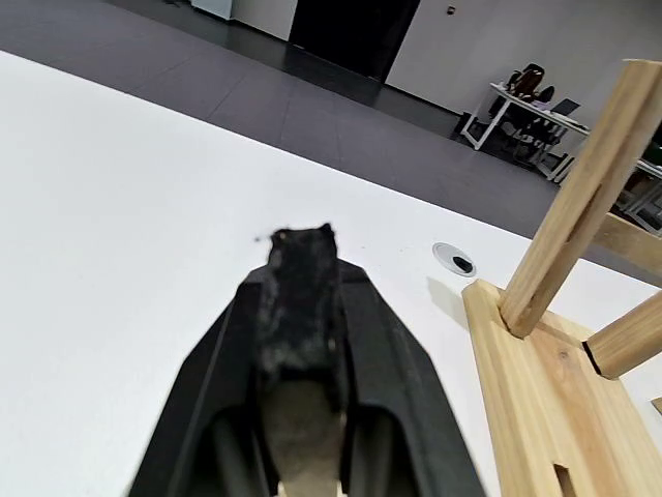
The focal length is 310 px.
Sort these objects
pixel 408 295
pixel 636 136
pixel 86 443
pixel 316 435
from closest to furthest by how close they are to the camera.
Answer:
1. pixel 316 435
2. pixel 86 443
3. pixel 636 136
4. pixel 408 295

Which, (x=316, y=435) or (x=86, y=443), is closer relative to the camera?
(x=316, y=435)

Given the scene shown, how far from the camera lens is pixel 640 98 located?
0.203 metres

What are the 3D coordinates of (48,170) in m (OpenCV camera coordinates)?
(-0.241, -0.078, 0.269)

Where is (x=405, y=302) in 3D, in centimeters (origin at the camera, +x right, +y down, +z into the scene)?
(7.9, 4.2, 31.0)

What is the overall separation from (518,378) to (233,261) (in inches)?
10.12

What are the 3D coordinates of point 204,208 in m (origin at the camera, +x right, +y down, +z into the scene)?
(-0.120, -0.051, 0.307)

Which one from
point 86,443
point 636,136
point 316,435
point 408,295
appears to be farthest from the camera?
point 408,295

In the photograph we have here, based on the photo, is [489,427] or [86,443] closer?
[86,443]

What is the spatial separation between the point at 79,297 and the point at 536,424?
322mm

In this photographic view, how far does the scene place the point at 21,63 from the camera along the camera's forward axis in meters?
0.384

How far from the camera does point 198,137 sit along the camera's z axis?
40.5cm

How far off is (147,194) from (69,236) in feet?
0.266

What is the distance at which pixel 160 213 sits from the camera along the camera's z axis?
0.920 ft

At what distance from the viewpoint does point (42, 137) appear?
11.77 inches

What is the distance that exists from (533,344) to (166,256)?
1.109 ft

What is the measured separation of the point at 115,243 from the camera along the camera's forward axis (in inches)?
9.37

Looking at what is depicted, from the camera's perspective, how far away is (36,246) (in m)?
0.212

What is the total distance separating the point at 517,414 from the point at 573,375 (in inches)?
4.28

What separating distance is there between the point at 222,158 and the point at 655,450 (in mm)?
512

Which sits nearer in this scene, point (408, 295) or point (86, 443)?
point (86, 443)

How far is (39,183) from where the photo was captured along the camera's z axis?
0.835 ft

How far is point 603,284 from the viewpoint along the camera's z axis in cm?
53.8
